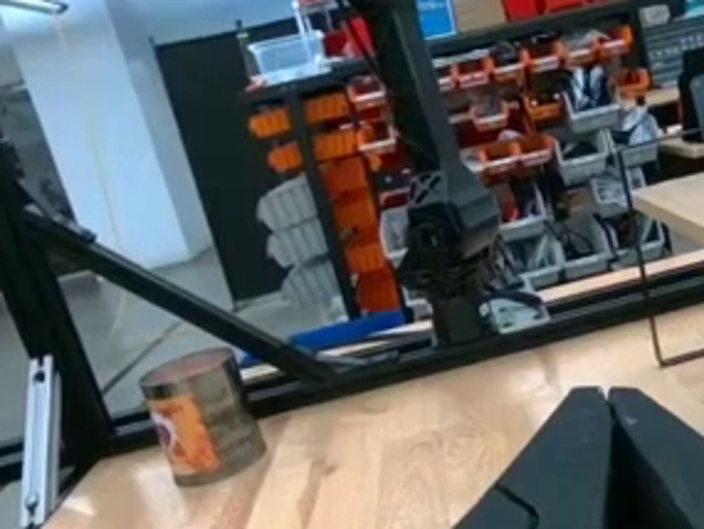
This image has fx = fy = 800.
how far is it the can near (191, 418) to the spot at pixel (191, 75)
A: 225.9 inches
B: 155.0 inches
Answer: B
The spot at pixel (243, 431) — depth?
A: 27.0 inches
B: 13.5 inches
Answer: A
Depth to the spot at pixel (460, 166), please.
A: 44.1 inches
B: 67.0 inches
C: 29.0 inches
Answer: C
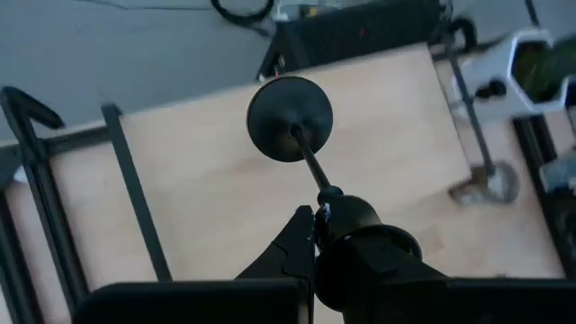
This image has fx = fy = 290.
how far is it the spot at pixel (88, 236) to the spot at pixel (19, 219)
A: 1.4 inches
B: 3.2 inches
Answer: B
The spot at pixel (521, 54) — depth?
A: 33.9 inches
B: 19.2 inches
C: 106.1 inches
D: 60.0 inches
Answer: B
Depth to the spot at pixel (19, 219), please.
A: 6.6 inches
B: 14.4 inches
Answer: B
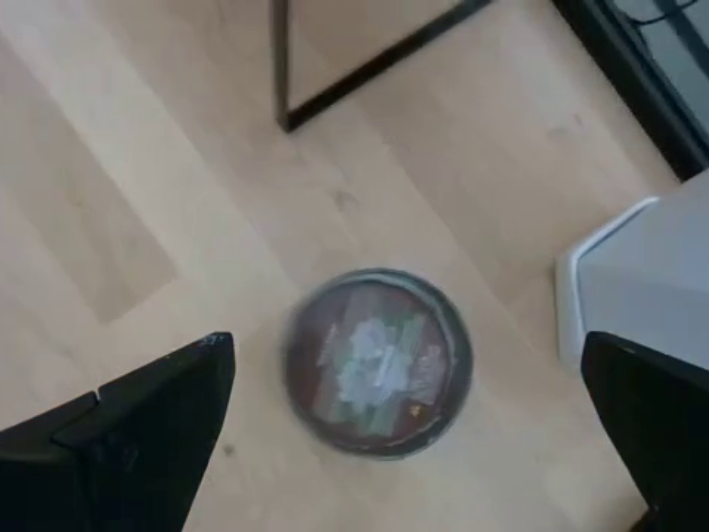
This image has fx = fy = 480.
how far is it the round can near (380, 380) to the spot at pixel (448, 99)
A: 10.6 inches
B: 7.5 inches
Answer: B
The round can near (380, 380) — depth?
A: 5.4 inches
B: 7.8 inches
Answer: B
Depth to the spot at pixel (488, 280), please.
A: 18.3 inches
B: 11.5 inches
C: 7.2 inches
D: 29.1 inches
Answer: B
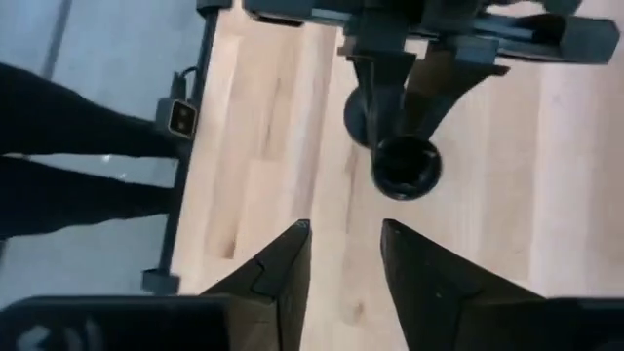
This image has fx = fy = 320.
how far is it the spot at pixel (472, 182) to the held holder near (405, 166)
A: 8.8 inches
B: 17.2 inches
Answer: A
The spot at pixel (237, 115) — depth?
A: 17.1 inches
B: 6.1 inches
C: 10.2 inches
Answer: A
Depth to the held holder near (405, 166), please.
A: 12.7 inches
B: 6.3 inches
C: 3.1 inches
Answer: B
